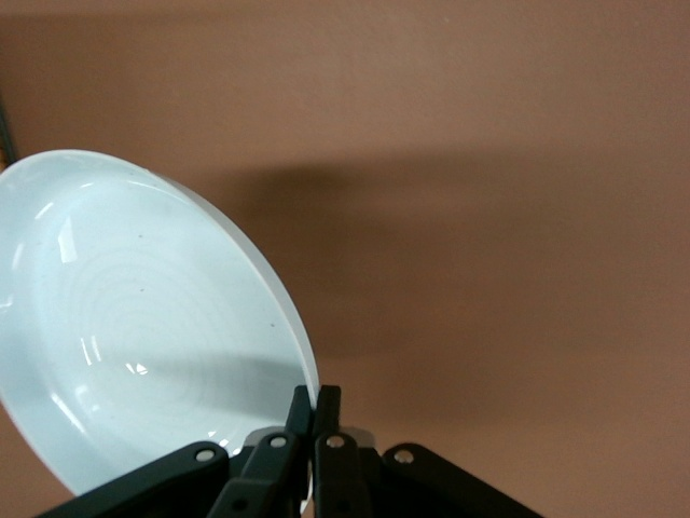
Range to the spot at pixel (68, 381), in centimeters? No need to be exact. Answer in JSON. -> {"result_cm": 20}
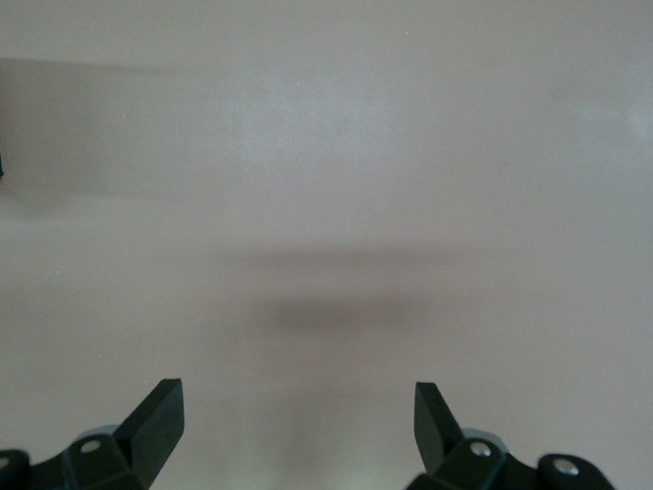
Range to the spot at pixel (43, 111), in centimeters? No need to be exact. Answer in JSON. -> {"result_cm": 54}
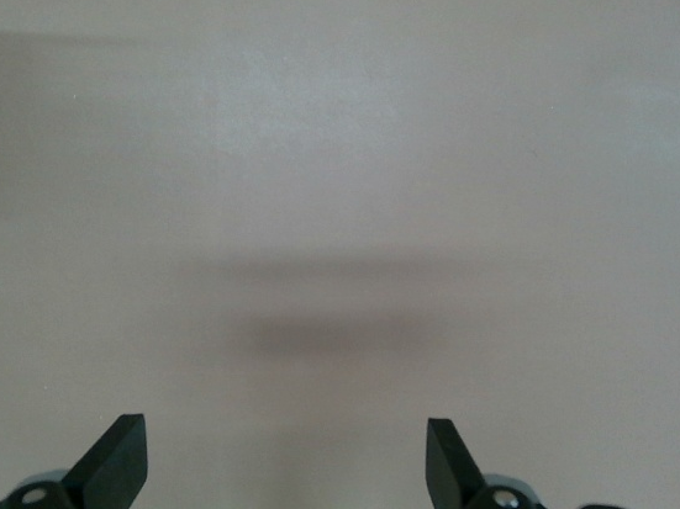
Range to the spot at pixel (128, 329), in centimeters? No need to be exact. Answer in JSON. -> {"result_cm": 58}
